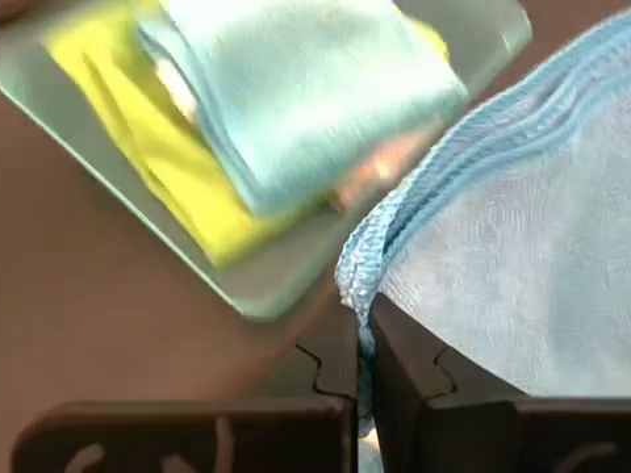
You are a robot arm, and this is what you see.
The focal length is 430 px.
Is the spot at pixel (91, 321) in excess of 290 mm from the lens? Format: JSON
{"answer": false}
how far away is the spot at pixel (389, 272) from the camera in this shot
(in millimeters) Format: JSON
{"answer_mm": 111}
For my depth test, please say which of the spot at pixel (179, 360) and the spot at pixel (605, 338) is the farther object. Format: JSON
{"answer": "spot at pixel (179, 360)"}
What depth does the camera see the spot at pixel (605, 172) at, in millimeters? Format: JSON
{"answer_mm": 155}
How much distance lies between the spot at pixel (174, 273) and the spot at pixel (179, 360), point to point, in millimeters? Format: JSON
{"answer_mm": 49}
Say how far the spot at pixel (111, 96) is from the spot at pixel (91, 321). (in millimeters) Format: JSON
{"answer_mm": 120}
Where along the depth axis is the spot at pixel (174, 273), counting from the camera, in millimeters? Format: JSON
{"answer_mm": 247}
